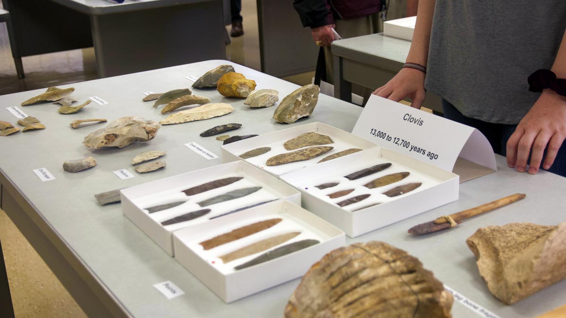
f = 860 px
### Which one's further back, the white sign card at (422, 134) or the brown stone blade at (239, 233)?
the white sign card

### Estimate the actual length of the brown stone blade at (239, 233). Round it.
10 centimetres

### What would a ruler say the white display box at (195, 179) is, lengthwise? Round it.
23 centimetres

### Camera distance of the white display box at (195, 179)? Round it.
120 centimetres

